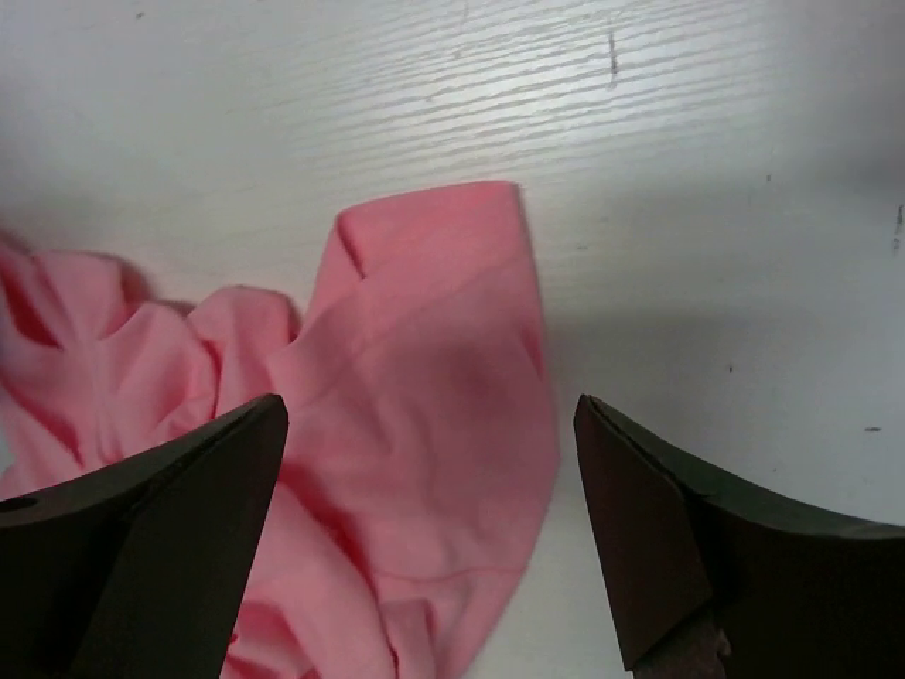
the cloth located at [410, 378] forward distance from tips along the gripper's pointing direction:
0.055m
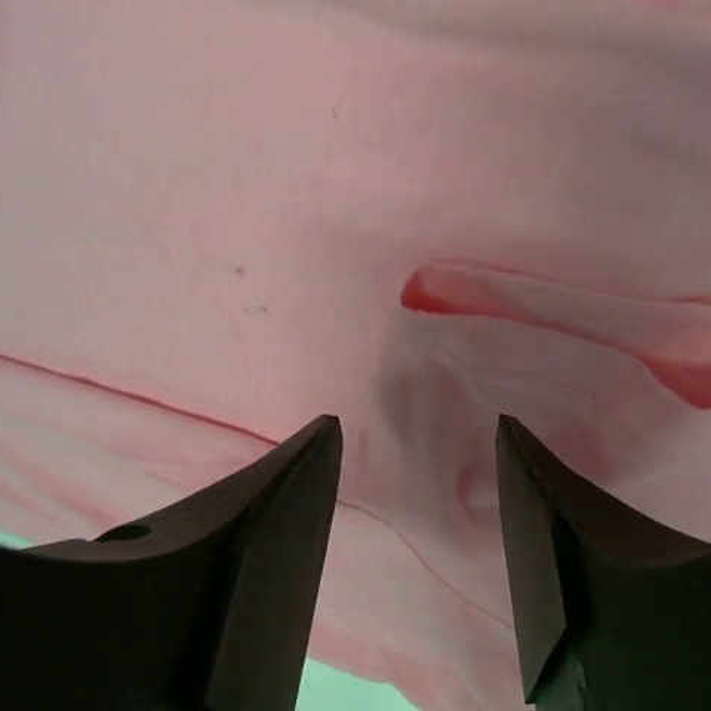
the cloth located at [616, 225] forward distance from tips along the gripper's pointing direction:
0.033m
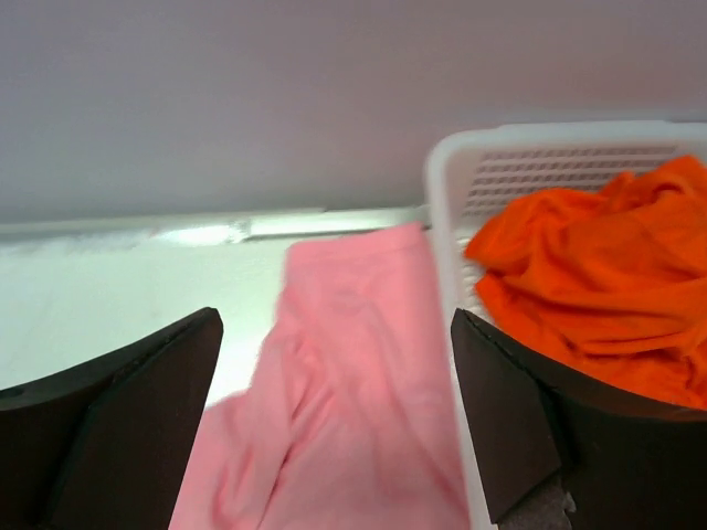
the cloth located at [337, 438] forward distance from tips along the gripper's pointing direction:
0.035m
